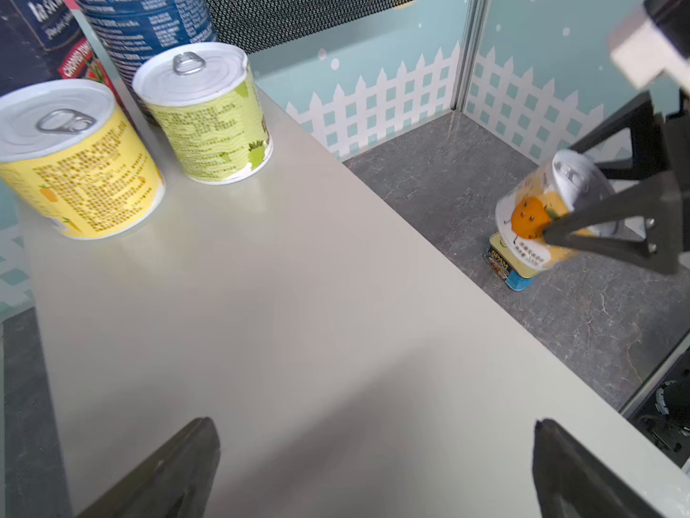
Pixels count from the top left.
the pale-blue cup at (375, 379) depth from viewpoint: Pale-blue cup not visible.
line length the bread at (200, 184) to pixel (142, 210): Not found.
the short yellow-label can at (536, 214) distance from viewpoint: 241 millimeters.
